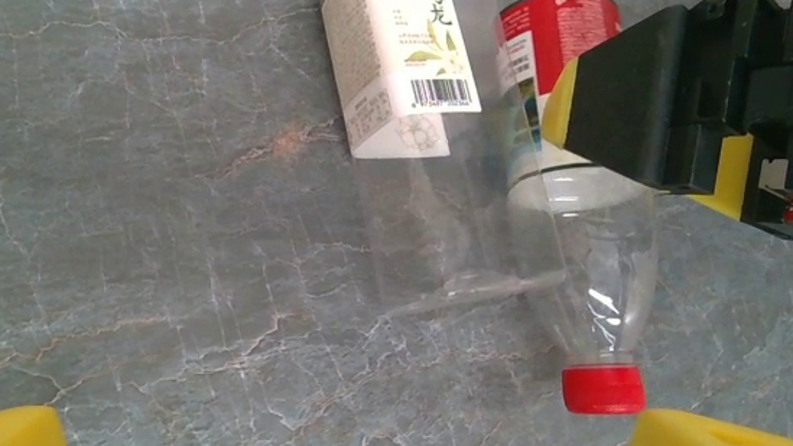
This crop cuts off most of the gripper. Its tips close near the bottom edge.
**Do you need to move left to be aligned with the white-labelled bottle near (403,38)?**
no

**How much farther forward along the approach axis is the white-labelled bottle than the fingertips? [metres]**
about 0.158m

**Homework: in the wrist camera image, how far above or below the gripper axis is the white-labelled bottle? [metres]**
up 0.042m

